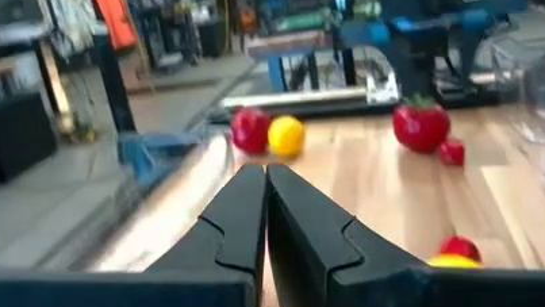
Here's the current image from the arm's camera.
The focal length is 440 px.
For a robot that picked up the red tomato at (421, 123), which way would it carry it to reach the fruit at (286, 127), left or right in the frame? -> left
Is the width of the fruit at (286, 127) smaller than 0.09 m? (yes/no) -> yes
